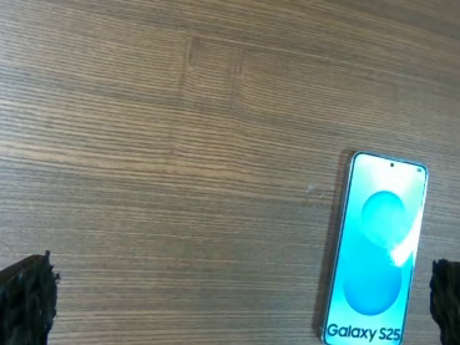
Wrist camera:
| the phone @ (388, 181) forward offset from the jaw tips along the tool axis (centimeters) | 19.4 |
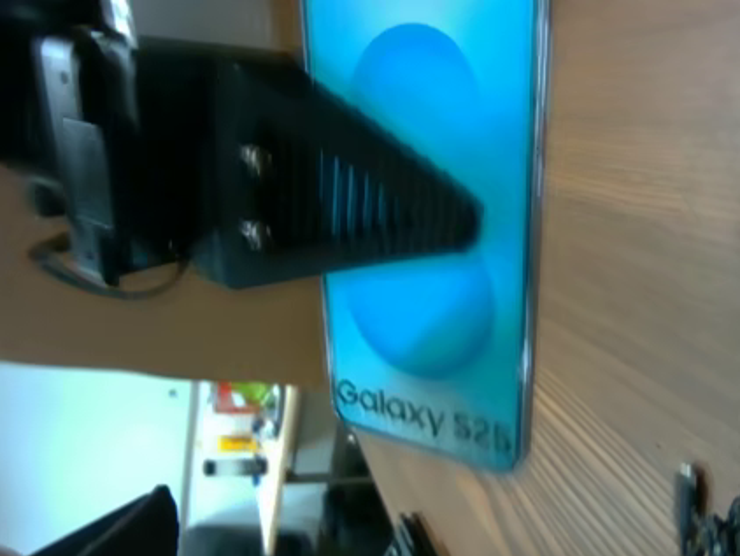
| the phone forward offset from the jaw tips along the tool axis (centimeters) | 8.0 |
